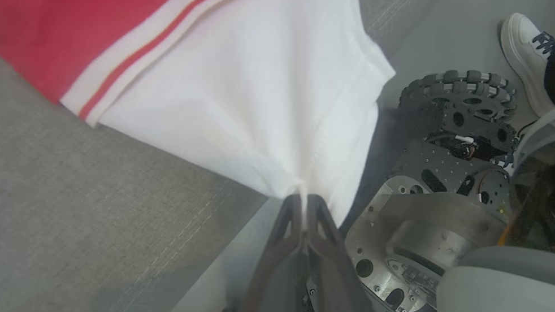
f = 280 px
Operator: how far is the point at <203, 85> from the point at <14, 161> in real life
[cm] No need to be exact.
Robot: Around 9cm.
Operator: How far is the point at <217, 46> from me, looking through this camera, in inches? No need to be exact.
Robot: Approximately 6in.
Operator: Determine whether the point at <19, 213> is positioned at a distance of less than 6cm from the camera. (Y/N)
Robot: N
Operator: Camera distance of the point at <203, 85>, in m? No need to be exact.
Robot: The depth is 0.15m.
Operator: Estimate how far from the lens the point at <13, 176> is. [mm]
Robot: About 137mm from the camera.
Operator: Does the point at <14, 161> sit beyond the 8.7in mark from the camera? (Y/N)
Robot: N
